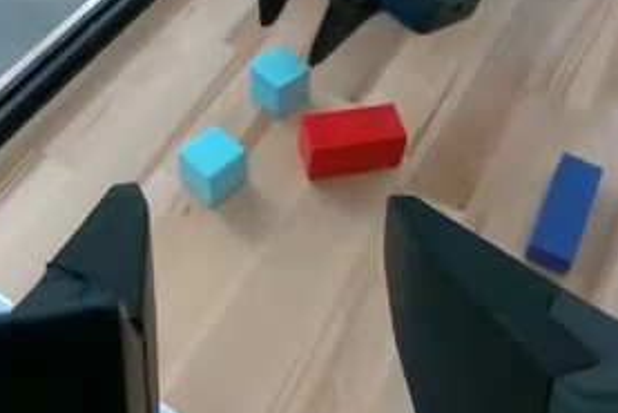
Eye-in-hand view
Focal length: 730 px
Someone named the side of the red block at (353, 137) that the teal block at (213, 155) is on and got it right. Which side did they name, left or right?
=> left
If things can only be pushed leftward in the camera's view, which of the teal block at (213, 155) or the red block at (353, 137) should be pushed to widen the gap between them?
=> the teal block
